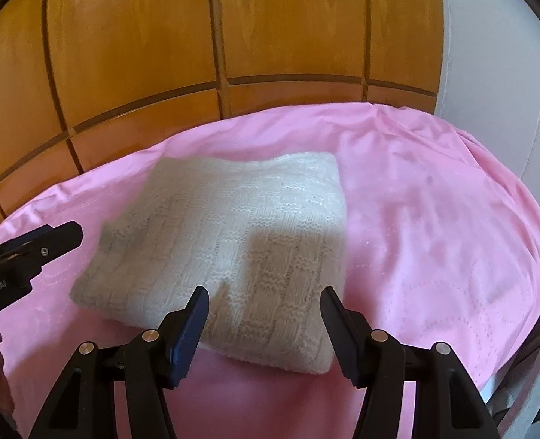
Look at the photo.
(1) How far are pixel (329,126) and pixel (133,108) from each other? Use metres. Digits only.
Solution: 0.422
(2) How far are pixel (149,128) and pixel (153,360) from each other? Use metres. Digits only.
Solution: 0.509
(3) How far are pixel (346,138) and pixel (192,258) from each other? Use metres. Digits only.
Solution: 0.383
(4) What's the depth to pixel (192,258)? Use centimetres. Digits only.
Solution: 16.7
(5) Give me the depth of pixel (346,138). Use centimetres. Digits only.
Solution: 42.6
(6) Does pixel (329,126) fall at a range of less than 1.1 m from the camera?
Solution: yes
